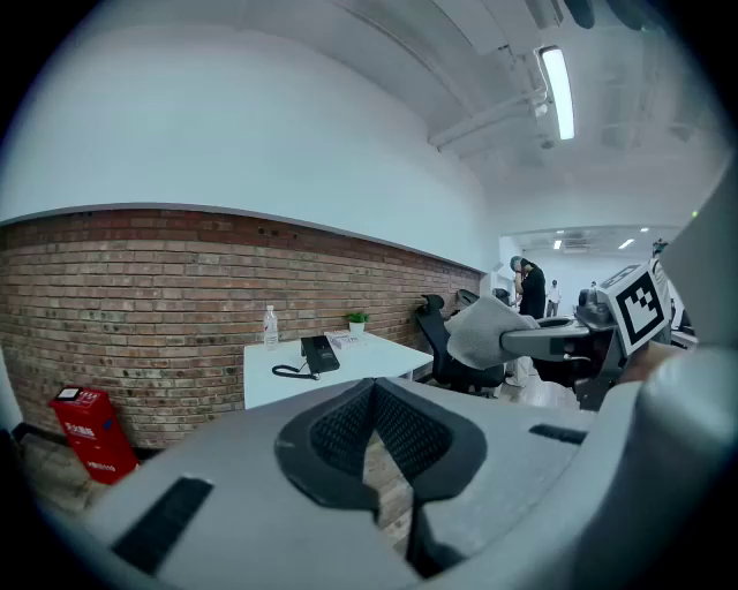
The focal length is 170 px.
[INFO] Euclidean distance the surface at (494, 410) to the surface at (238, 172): 110 cm
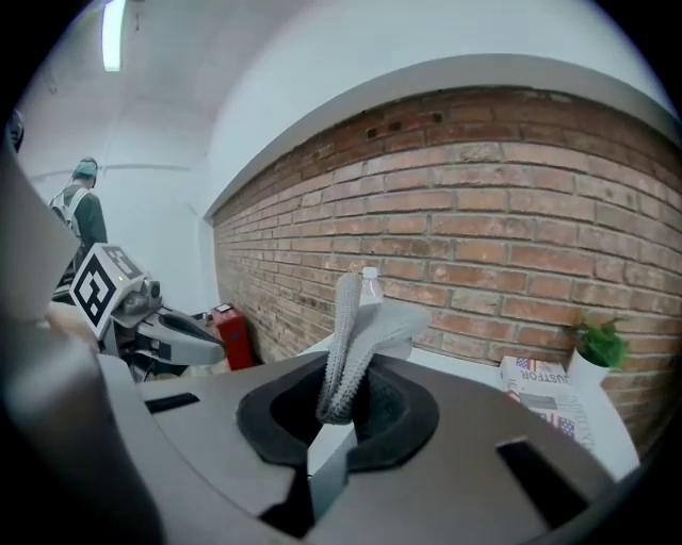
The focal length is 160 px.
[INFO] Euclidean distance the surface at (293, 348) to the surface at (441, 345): 73 cm
